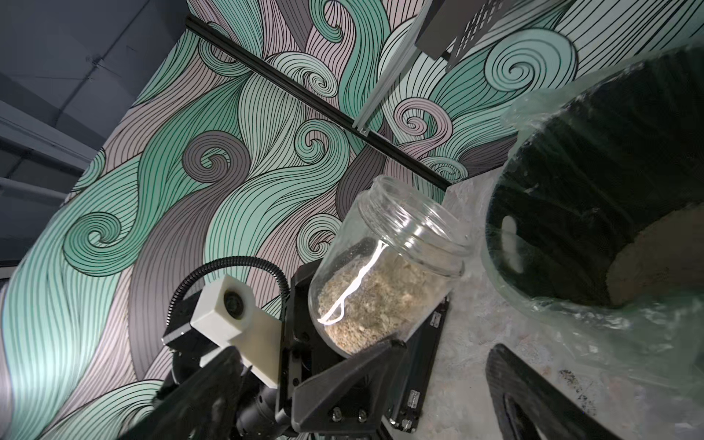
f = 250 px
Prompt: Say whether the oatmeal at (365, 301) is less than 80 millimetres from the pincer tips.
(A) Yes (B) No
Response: A

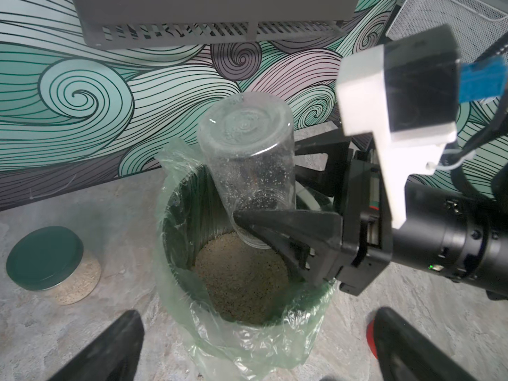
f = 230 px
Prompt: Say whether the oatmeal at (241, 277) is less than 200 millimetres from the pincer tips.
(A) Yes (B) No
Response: B

